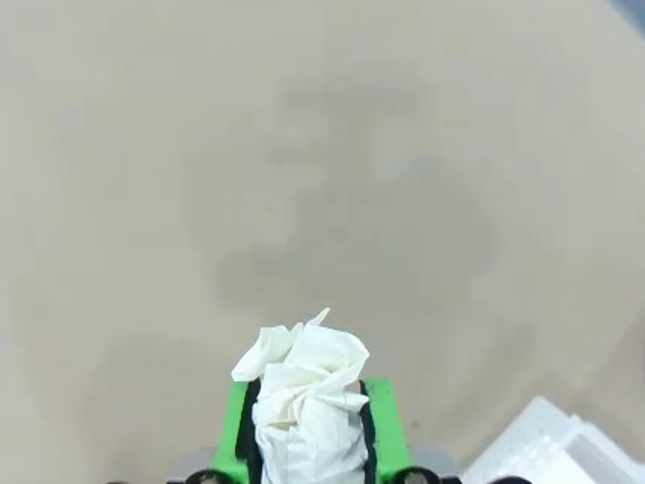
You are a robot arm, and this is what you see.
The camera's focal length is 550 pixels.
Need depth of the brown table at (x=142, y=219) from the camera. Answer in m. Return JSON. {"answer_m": 0.327}
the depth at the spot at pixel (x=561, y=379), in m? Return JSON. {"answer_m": 0.340}
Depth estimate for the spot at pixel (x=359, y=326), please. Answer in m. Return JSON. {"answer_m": 0.335}
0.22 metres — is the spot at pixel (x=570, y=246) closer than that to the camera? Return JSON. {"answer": false}
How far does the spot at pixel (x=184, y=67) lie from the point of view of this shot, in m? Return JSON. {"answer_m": 0.315}
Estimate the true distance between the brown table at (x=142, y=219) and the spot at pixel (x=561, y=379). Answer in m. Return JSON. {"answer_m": 0.293}
